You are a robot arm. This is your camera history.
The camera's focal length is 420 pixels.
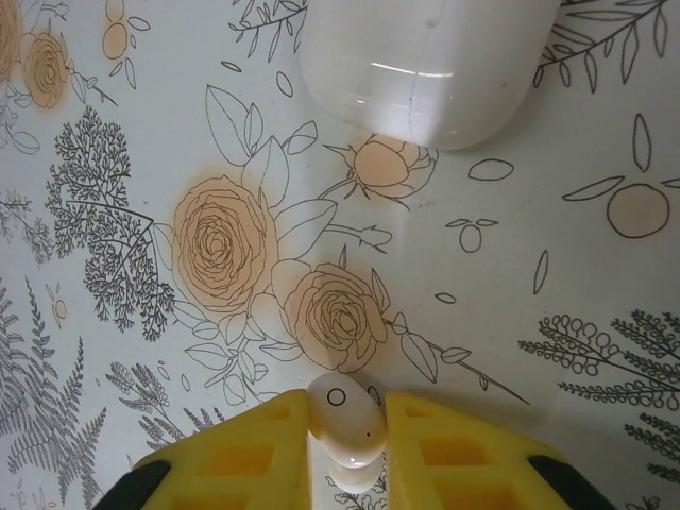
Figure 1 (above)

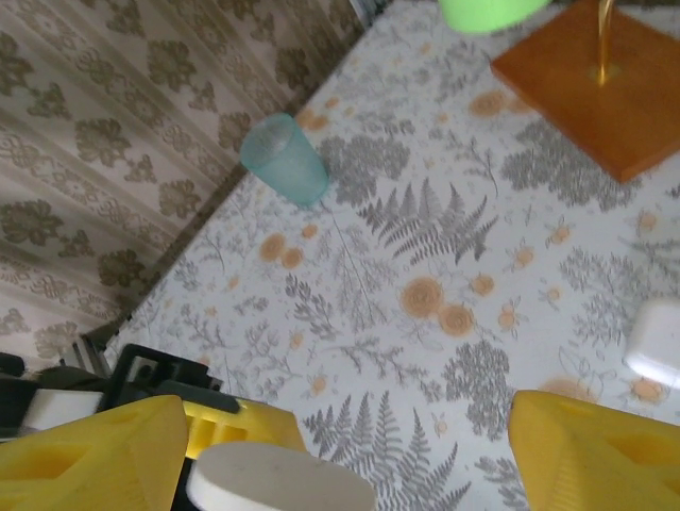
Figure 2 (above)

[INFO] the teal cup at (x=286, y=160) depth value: 45.4 centimeters.
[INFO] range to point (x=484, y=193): 41.6 centimeters.
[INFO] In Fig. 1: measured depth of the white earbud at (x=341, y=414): 9.0 centimeters.
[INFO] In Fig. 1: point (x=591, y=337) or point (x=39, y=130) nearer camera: Point (x=591, y=337).
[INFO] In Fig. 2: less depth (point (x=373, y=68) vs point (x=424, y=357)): Point (x=424, y=357).
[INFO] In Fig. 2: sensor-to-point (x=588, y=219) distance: 35.3 centimeters.
